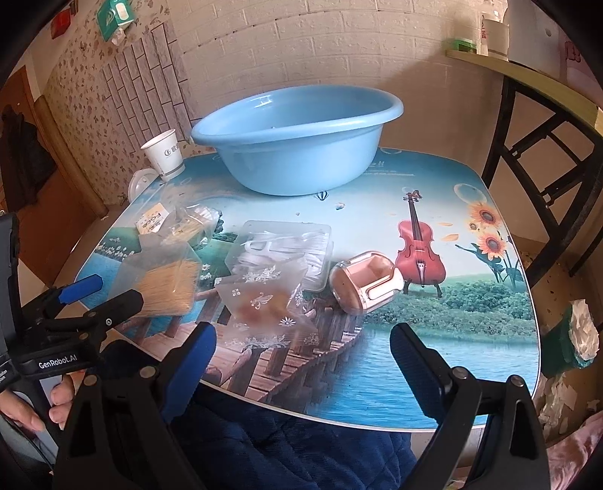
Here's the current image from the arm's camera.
Q1. Quick one: depth of the spot at [110, 196] (inches)? Leave out the unit.
A1. 56.9

Q2. Is the camera more than 4.2 inches away from the spot at [325, 272]?
A2. Yes

Q3. How far does the spot at [430, 270] lie from the point of view of this shot (inches)? Leave out the unit.
A3. 6.9

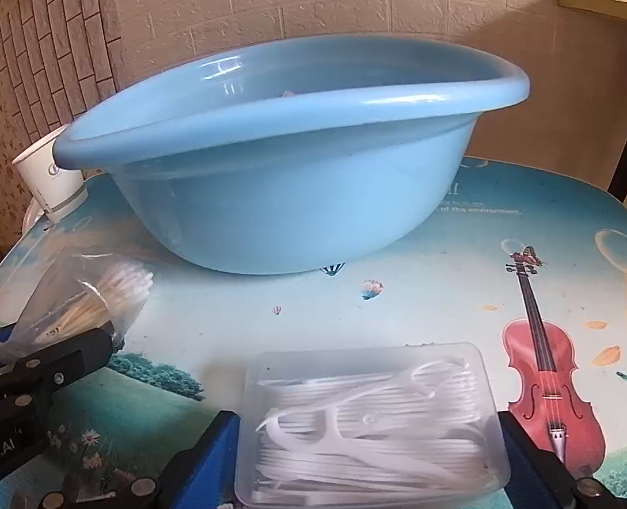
Q4. Quick one: depth of the spot at [139, 181] (inches)? Leave out the unit.
A4. 5.0

Q5. Is the camera more than 7 inches away from the spot at [228, 204]?
A5. No

Q6. How far does the spot at [99, 349] lie from the point of view of this shot (inches)? Leave out the unit.
A6. 5.6

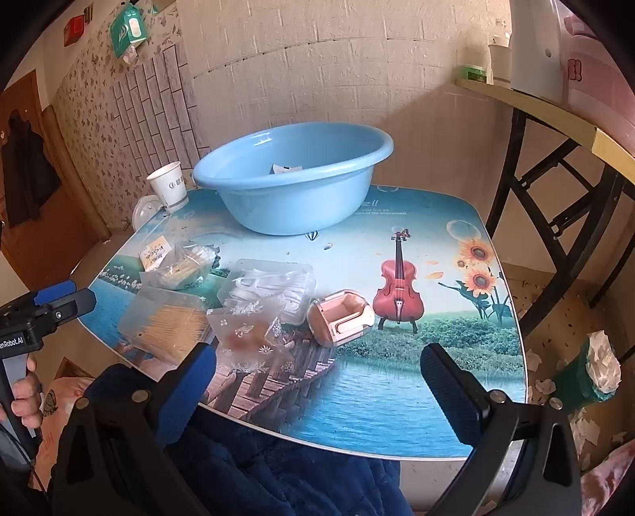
Q7. Quick one: depth of the spot at [220, 340] (inches)? Leave out the unit.
A7. 6.7

Q8. Is the camera more than 10 inches away from the spot at [474, 339]?
A8. No

Q9. How far does the spot at [368, 404] lie from the point of view of this shot (inches)? Leave out the unit.
A9. 5.9

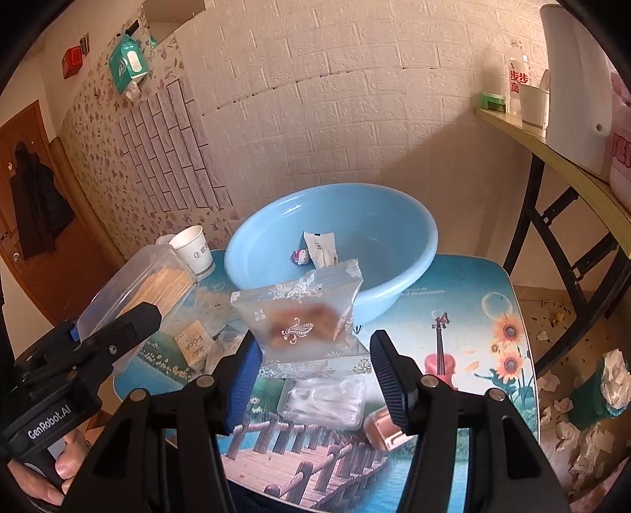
Q10. Quick one: depth of the spot at [211, 173] (inches)? Leave out the unit.
A10. 34.1

Q11. Is the camera more than 7 inches away from the spot at [430, 227]?
A11. Yes

Q12. How far does the spot at [266, 186] lie from the point of view of this shot (inches)? Leave out the unit.
A12. 33.3

